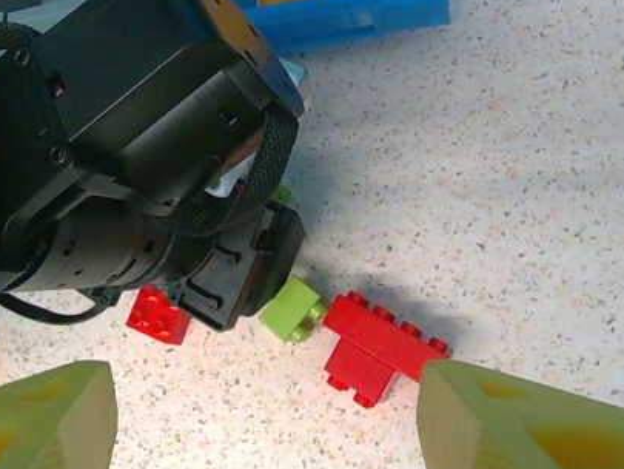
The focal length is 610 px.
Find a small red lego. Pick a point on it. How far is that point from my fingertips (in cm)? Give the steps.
Where the fingertips would meet: at (265, 391), depth ~ 9.3 cm
Small red lego: at (156, 318), depth ~ 36.1 cm
Ahead = object depth - fingertip depth = 36.1 - 9.3 = 26.8 cm
Right of the fingertips ~ -6.1 cm
Down from the fingertips ~ 5.6 cm
Total distance = sqrt(ahead**2 + right**2 + down**2) = sqrt(26.8**2 + (-6.1)**2 + 5.6**2) = 28.1 cm
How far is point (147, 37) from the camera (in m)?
0.158
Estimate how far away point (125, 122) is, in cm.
16.5
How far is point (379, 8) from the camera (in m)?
0.341
